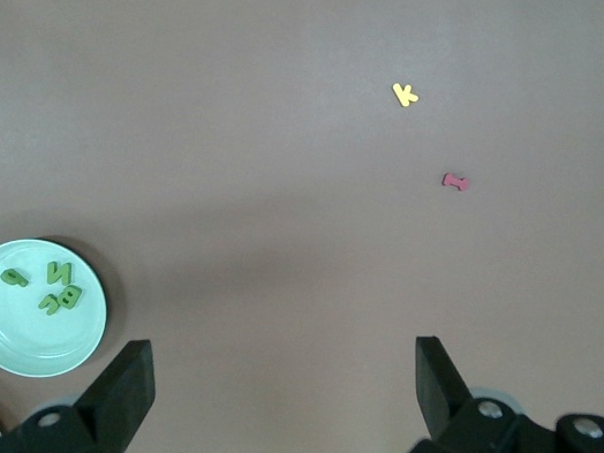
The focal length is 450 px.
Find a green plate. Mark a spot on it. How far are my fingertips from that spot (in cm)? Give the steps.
Where the fingertips would meet: at (285, 345), depth ≈ 16.4 cm
Green plate: at (31, 342), depth ≈ 63.8 cm
Ahead = object depth - fingertip depth = 63.8 - 16.4 = 47.4 cm
Right of the fingertips ≈ -39.8 cm
Down from the fingertips ≈ 17.1 cm
Distance = √(ahead² + right² + down²) = √(47.4² + (-39.8)² + 17.1²) = 64.2 cm
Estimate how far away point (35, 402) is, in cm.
65.6
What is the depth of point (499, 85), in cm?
59.6
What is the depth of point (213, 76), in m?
0.60
